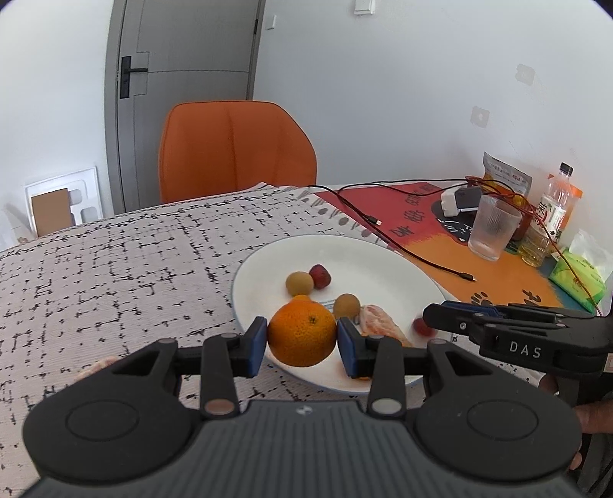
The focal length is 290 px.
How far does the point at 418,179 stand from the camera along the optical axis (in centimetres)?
79.5

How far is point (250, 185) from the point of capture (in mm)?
798

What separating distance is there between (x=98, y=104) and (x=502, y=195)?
1712 mm

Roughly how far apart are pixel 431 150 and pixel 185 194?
2.376 feet

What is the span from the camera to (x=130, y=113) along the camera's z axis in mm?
1167

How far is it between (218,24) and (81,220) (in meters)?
1.350

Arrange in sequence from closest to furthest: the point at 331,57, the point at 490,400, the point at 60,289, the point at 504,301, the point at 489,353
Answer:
the point at 490,400 → the point at 489,353 → the point at 60,289 → the point at 504,301 → the point at 331,57

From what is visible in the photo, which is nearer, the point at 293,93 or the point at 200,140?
the point at 200,140

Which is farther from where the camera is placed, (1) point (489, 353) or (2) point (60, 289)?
(2) point (60, 289)

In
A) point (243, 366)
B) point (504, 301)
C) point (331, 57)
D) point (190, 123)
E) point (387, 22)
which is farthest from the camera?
point (331, 57)

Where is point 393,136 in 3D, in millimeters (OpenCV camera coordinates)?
(308, -410, 891)

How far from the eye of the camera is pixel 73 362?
0.171 m

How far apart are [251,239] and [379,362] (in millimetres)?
310

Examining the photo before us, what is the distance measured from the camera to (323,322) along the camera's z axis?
0.140 meters

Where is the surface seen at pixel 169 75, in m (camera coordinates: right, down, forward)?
(-0.723, -0.971, 1.183)

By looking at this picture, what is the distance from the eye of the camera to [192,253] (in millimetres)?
329

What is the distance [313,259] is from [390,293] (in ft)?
0.307

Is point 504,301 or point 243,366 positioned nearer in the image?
point 243,366

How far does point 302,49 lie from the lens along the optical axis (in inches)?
43.46

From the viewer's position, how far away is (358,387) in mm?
181

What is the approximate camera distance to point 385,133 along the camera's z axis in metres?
0.911

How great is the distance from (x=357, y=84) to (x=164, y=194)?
0.815 metres

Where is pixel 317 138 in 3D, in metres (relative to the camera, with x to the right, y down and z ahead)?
(0.060, -0.523, 1.203)
